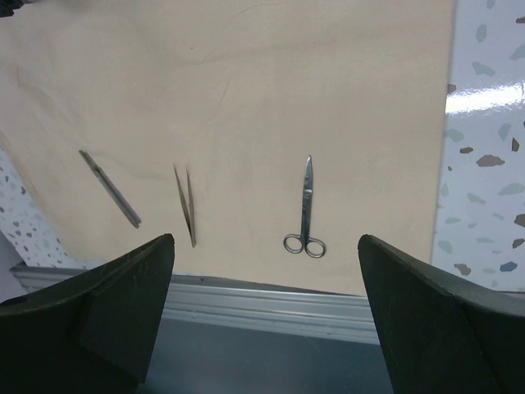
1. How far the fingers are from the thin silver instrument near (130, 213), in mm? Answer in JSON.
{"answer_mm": 392}
